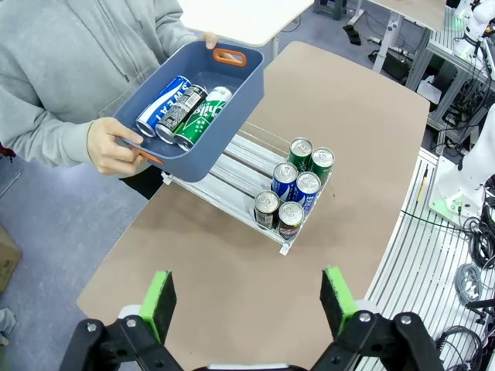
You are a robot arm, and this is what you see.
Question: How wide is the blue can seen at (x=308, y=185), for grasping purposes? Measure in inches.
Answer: I'd put it at 2 in.

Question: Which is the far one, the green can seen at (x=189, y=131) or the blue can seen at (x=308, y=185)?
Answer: The blue can sits farther back.

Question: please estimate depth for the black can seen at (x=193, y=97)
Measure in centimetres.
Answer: It's about 51 cm away.

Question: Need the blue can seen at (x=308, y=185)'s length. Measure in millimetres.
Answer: It comes to about 71 mm.

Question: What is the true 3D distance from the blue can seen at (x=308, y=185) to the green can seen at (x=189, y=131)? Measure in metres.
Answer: 0.26 m

